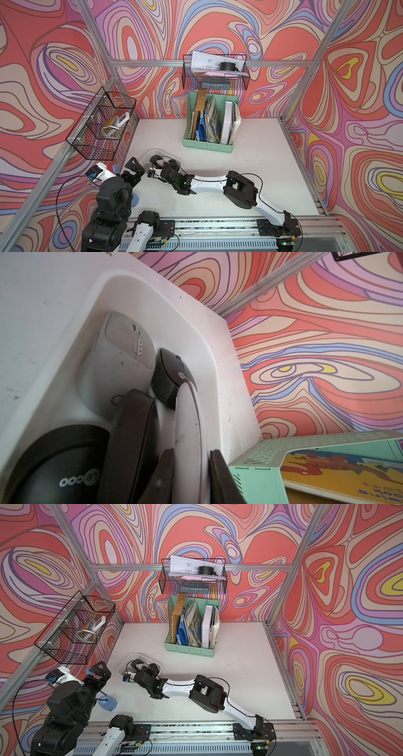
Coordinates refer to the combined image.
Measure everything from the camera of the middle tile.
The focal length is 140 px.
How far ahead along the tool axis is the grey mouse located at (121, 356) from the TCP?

0.052 meters forward.

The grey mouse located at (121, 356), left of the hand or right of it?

I'd say left.

